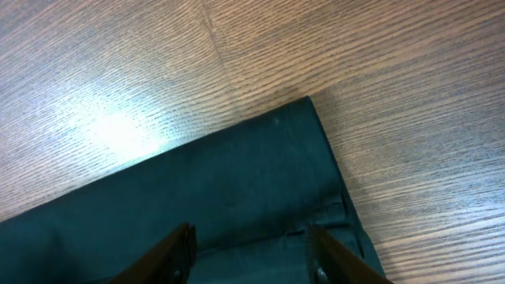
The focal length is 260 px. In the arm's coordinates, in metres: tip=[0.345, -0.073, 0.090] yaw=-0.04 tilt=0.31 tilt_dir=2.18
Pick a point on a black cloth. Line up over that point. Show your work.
Black cloth: pixel (248, 182)
Where the gripper would land: (276, 164)
Offset right in the image ≈ -0.021 m
Offset up in the image ≈ -0.016 m
Image right, in the arm's axes = (cos(yaw), sin(yaw)) = (cos(-0.04), sin(-0.04)) = (0.999, -0.040)
Image up, in the arm's axes = (-sin(yaw), cos(yaw)) = (0.040, 0.999)
Move = offset right × image right + offset up × image up = -0.021 × (0.999, -0.040) + (-0.016) × (0.040, 0.999) = (-0.022, -0.015) m
Goal = tip + move = (0.345, -0.073) + (-0.022, -0.015) = (0.323, -0.088) m
Length of the move = √((-0.022)² + (-0.015)²) = 0.027 m
Already lined up (within 0.02 m)? 0.027 ≥ 0.02, so no
